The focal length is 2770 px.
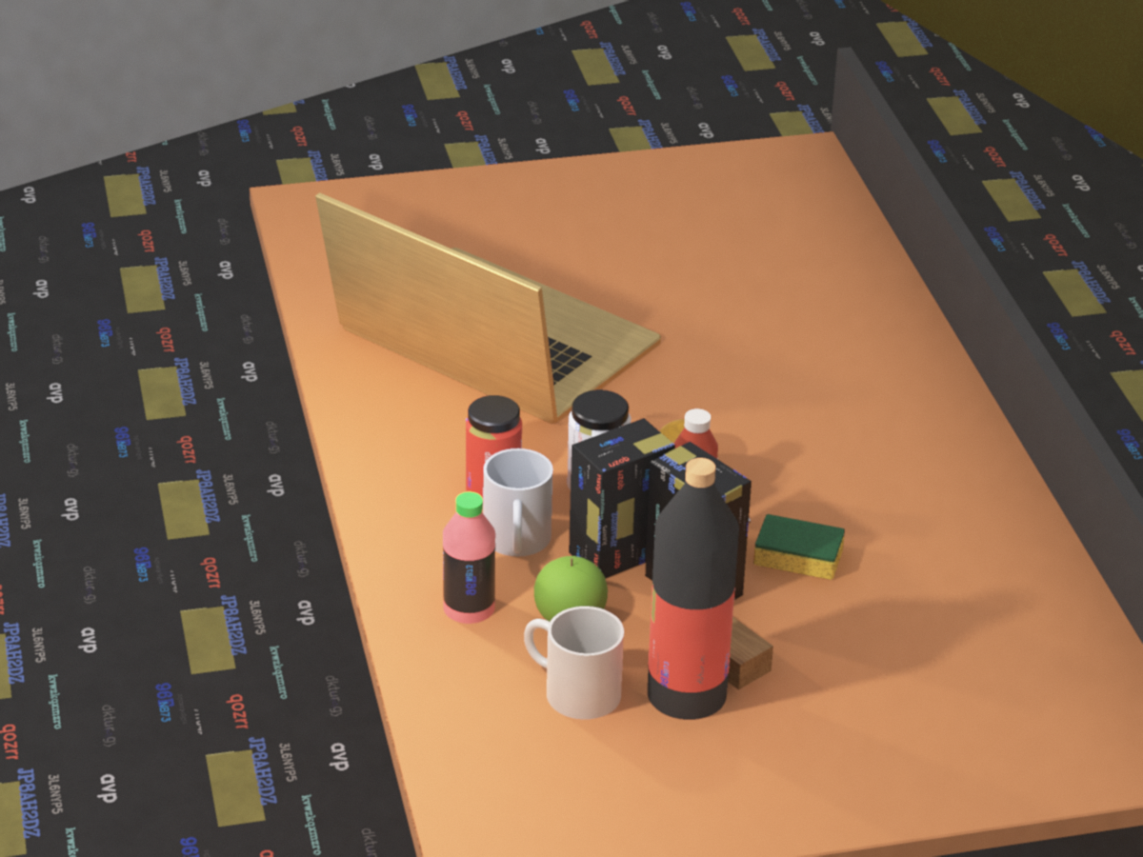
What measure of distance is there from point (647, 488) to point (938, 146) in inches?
108.78

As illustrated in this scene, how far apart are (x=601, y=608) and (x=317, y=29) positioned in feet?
9.630

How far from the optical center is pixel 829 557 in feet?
10.474

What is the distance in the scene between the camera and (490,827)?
2.867m

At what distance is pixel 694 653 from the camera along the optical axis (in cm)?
295.3

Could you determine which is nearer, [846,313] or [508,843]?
[508,843]

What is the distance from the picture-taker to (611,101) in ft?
19.298

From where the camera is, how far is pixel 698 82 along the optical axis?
595.8 cm

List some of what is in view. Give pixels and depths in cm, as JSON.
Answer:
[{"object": "bottle", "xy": [692, 598], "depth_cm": 290.9}, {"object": "jar", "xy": [490, 435], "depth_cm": 325.0}]

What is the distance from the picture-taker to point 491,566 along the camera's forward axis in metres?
3.101

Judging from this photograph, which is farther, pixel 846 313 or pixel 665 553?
pixel 846 313

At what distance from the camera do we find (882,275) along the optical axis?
12.285 feet

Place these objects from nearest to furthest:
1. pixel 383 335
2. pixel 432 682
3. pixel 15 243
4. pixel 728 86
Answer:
pixel 432 682, pixel 383 335, pixel 15 243, pixel 728 86

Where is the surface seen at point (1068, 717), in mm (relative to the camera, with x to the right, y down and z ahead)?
(543, 316, 3026)

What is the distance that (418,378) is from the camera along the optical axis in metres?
3.523

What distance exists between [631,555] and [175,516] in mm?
1654

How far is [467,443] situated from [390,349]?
33.3 centimetres

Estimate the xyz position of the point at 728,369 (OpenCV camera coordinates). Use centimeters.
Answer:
(20.1, -7.5, 355.4)
